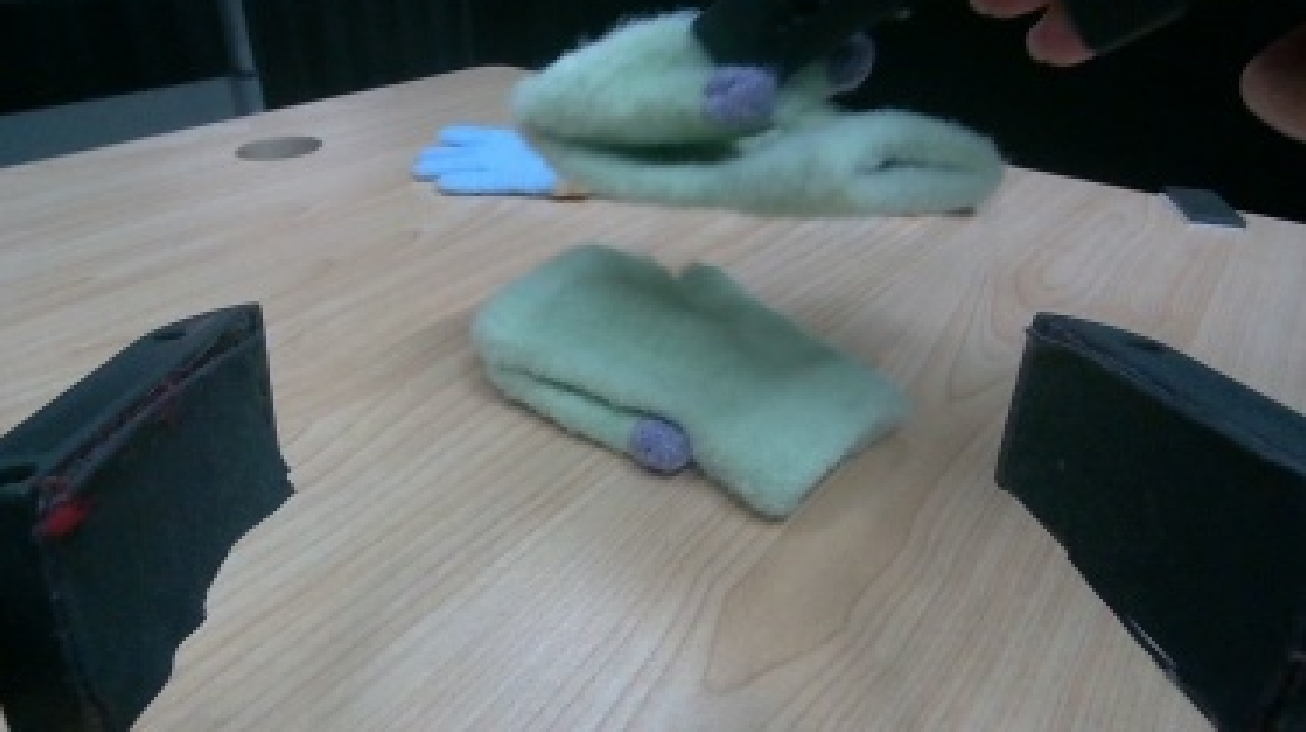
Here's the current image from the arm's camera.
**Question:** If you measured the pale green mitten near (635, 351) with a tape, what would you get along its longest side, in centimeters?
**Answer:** 10.7

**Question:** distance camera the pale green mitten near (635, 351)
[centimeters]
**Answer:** 21.2

